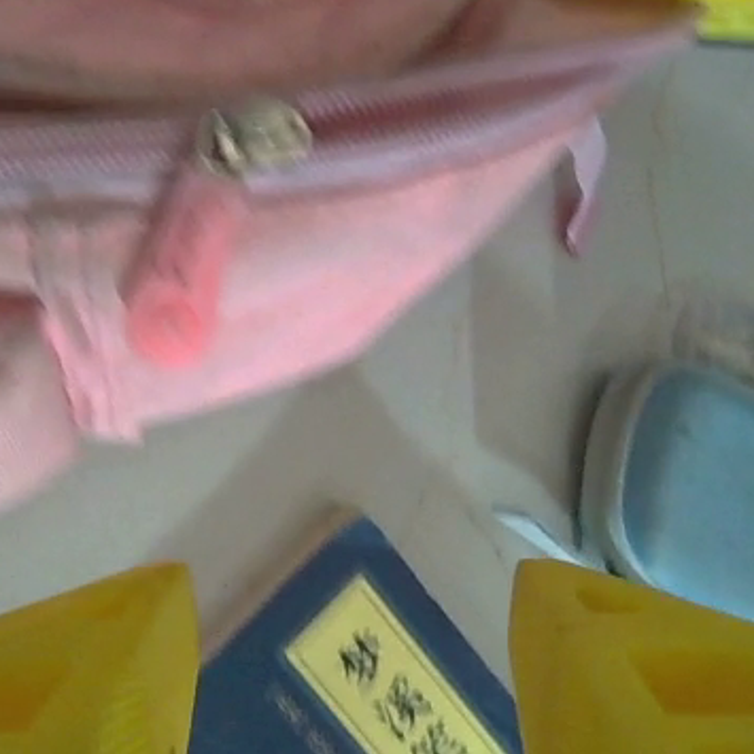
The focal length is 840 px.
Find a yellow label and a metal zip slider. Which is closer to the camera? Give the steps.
Yellow label: pixel (364, 665), depth ≈ 23.7 cm
Metal zip slider: pixel (245, 147), depth ≈ 13.0 cm
Compare the depths: 13.0 < 23.7
Closer: metal zip slider
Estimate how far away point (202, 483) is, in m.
0.239
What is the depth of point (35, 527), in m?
0.217
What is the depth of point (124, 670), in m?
0.068
